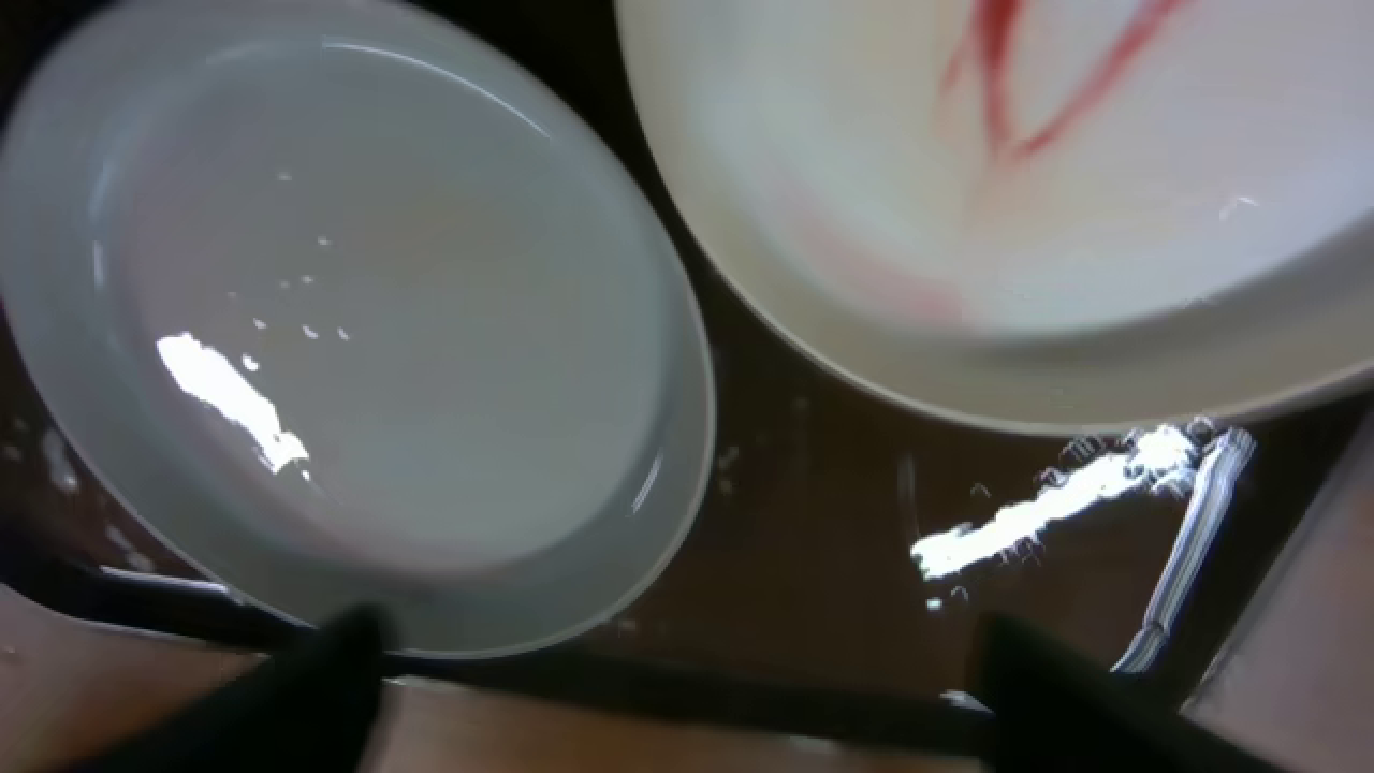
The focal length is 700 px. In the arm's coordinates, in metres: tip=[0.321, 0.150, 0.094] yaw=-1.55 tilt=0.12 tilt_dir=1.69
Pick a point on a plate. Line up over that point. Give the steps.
Plate: pixel (351, 303)
Going straight down, the gripper lands at: (727, 351)
Error right in the image ~ -0.105 m
Error up in the image ~ 0.009 m
Image right, in the arm's axes = (cos(yaw), sin(yaw)) = (cos(-1.55), sin(-1.55)) = (0.021, -1.000)
Image up, in the arm's axes = (-sin(yaw), cos(yaw)) = (1.000, 0.021)
Move = error right * image right + error up * image up = -0.105 * (0.021, -1.000) + 0.009 * (1.000, 0.021) = (0.007, 0.105) m
Target = tip + move = (0.321, 0.150) + (0.007, 0.105) = (0.328, 0.255) m
Length of the move = sqrt(0.007**2 + 0.105**2) = 0.105 m
Lined up to begin with (within 0.02 m)? 0.105 >= 0.02, so no
